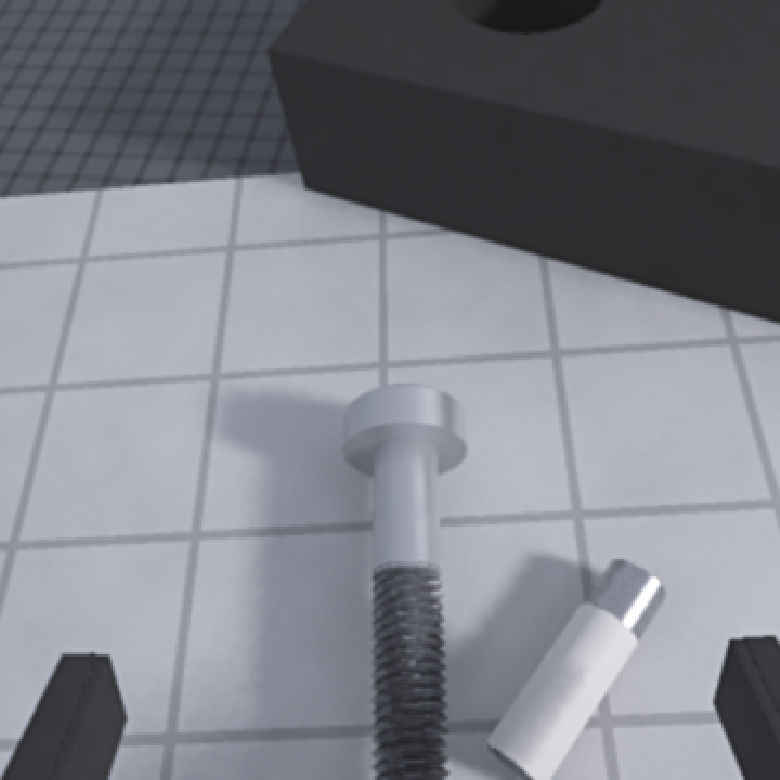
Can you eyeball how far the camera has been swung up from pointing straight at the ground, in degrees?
32 degrees.
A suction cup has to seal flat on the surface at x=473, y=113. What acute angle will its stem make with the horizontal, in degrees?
0 degrees.
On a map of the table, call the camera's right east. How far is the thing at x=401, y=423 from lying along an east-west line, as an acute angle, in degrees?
90 degrees.
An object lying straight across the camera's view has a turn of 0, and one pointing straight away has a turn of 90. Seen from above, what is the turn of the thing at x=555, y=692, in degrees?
51 degrees.
